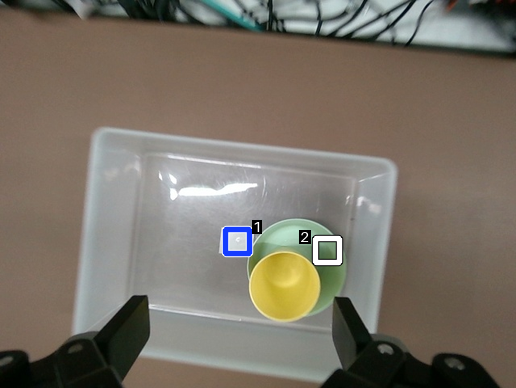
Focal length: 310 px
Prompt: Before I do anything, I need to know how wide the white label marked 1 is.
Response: The white label marked 1: about 4.3 centimetres.

